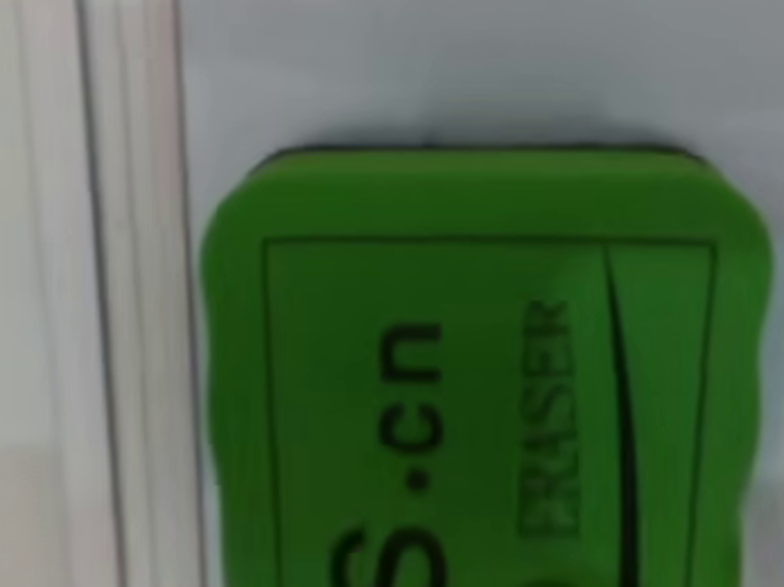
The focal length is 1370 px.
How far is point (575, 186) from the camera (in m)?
0.145
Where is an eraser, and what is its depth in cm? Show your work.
Location: (489, 542)
Endpoints: (222, 547), (739, 547)
Span in the image = 739 - 222 = 517 px
Actual span ≈ 6.0 cm
Distance from the camera = focal length · actual span / span in the image = 1370 · 6.0 / 517 = 15.9 cm
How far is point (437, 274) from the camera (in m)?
0.148
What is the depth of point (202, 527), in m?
0.188
